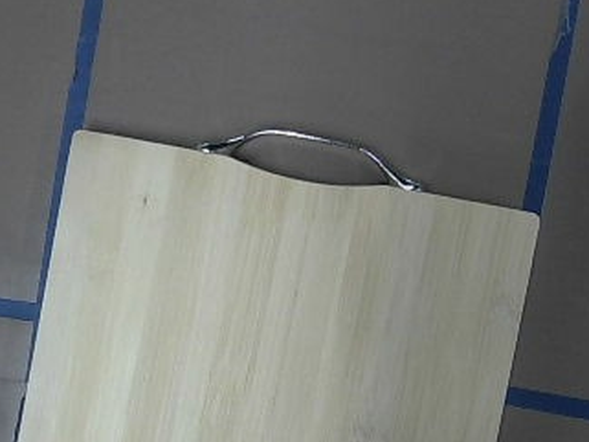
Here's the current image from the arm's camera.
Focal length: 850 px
At what distance from the camera does the point at (470, 17) appear? around 44.9 centimeters
Say how far the point at (522, 292) is from the point at (164, 59). around 22.1 centimeters
Distance of the point at (470, 17) relative to the point at (487, 182)? around 8.5 centimeters
Straight-line distance, the point at (111, 327) to the point at (413, 57)? around 21.0 centimeters
